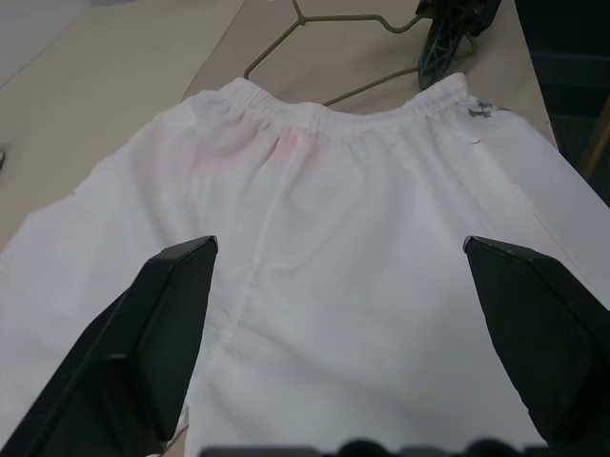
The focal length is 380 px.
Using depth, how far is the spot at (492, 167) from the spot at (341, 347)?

15.9 centimeters.

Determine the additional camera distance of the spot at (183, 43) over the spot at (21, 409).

32.2 centimeters.

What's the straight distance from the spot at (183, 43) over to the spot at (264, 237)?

42.4 centimeters.

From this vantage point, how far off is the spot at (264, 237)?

26.9 centimeters.

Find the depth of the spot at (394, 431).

18.0 centimeters.

